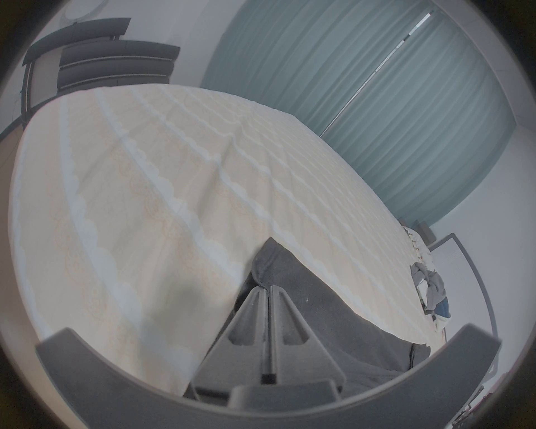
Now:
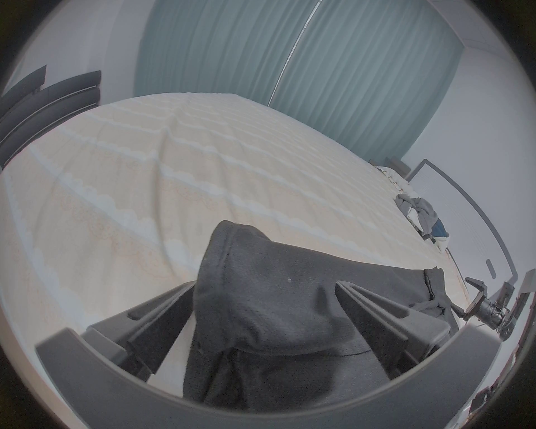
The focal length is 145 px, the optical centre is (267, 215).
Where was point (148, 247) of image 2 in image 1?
[193, 242]
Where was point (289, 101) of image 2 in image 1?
[341, 138]
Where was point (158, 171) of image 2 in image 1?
[218, 176]
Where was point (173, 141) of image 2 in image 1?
[234, 150]
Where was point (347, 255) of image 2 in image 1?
[350, 307]
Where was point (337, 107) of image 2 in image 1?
[384, 157]
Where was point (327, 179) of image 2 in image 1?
[355, 229]
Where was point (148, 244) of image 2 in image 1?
[194, 241]
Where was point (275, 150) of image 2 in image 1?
[318, 188]
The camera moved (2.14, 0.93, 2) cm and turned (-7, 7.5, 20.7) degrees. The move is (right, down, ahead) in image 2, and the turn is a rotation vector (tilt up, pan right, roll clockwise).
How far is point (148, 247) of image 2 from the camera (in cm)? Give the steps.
Same point in image 1: (193, 242)
Lens distortion: too large to triangulate
Estimated depth ≈ 8.4 cm
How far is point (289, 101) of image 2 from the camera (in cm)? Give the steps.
Same point in image 1: (341, 138)
Lens distortion: too large to triangulate
Estimated depth ≈ 112.7 cm
